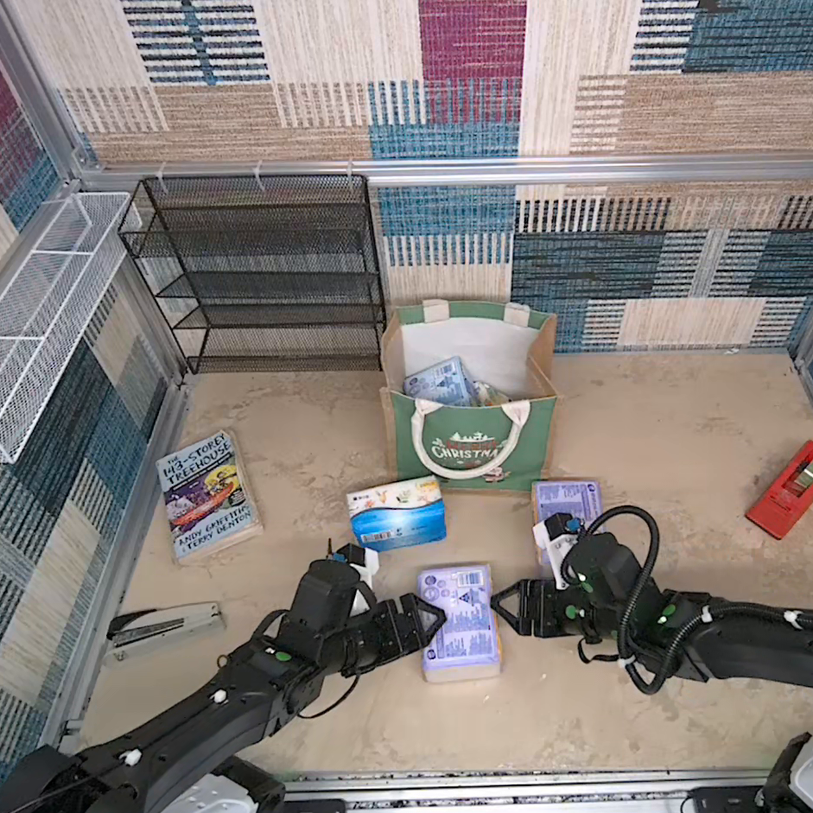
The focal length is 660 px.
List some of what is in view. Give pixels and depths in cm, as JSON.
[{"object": "colourful paperback book", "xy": [210, 505], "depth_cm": 100.7}, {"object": "red tape dispenser", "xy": [804, 477], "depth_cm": 97.9}, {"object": "black wire mesh shelf", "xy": [245, 268], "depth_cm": 111.7}, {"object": "black stapler", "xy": [172, 629], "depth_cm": 88.3}, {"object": "green burlap Christmas canvas bag", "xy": [469, 393], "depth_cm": 100.2}]
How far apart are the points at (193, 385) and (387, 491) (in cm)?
51.9
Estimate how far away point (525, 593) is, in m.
0.777
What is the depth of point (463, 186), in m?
1.007
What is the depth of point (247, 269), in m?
1.117
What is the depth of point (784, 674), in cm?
55.7
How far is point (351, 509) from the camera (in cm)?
92.5
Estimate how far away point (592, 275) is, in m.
1.138
